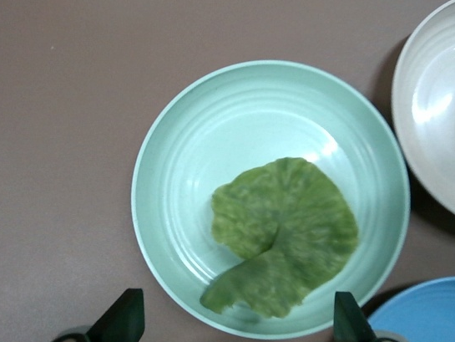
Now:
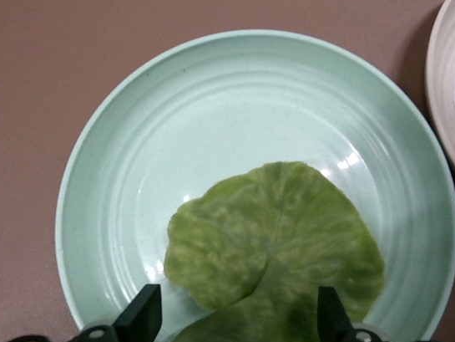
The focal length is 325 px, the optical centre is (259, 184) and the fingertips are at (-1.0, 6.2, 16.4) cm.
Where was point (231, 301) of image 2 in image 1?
[253, 254]
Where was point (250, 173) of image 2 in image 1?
[266, 166]
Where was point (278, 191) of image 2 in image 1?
[286, 179]
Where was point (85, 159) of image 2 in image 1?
[147, 155]
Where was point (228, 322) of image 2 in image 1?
[255, 265]
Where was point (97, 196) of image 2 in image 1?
[155, 181]
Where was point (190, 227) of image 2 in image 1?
[224, 204]
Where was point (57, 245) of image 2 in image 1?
[133, 217]
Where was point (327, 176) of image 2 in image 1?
[320, 167]
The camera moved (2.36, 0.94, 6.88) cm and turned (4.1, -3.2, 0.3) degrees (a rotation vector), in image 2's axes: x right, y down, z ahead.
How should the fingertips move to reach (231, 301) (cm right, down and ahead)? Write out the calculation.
Same point in image 1: (253, 254)
Lens distortion: small
With the camera's turn undone = (253, 254) rotated by (-4.1, 3.2, -0.3) degrees = (272, 279)
Shift in x = 272 - 231 = 41 px
Pixels from centre = 272 - 259 = 13 px
Depth = (focal length · move right - pixels from centre · move ahead) / shift = (325 · 2.36 - 13 · 6.88) / 41 = (767 - 89.44) / 41 = 677.56 / 41 = 16.5 cm
Right of the camera = (x - centre x) · depth / focal length = (231 - 259) · 16.5 / 325 = -1.4 cm
Down from the camera = (y - centre y) · depth / focal length = (301 - 184) · 16.5 / 325 = 5.9 cm
From the fingertips = (right, down, depth) - fingertips = (-1.4, 5.9, 16.5) - (-1.0, 6.2, 16.4) = (-0.4, -0.3, 0.1) cm
Between the fingers? yes
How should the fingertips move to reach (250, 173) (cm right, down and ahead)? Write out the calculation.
Same point in image 1: (266, 166)
Lens distortion: small
With the camera's turn undone = (266, 166) rotated by (-4.1, 3.2, -0.3) degrees = (284, 189)
Shift in x = 284 - 250 = 34 px
Pixels from centre = 284 - 259 = 25 px
Depth = (focal length · move right - pixels from centre · move ahead) / shift = (325 · 2.36 - 25 · 6.88) / 34 = (767 - 172) / 34 = 595 / 34 = 17.5 cm
Right of the camera = (x - centre x) · depth / focal length = (250 - 259) · 17.5 / 325 = -0.5 cm
Down from the camera = (y - centre y) · depth / focal length = (173 - 184) · 17.5 / 325 = -0.6 cm
From the fingertips = (right, down, depth) - fingertips = (-0.5, -0.6, 17.5) - (-1.0, 6.2, 16.4) = (0.5, -6.8, 1.1) cm
Between the fingers? no
